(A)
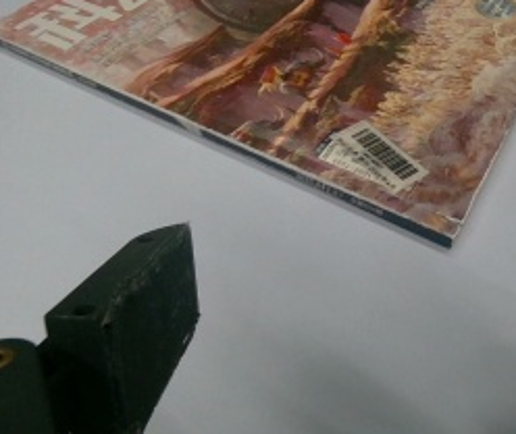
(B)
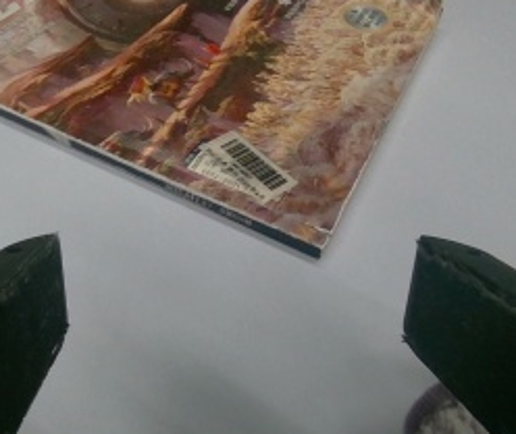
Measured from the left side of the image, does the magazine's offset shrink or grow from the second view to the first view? grow
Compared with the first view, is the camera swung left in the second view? no
